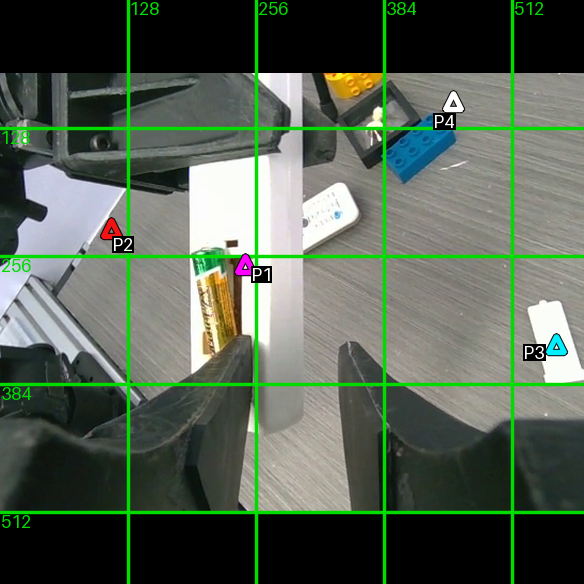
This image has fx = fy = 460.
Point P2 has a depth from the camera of 67 centimetres.
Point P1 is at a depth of 14 centimetres.
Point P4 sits 46 centimetres from the camera.
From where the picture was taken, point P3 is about 34 centimetres away.
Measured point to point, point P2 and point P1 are 59 centimetres apart.
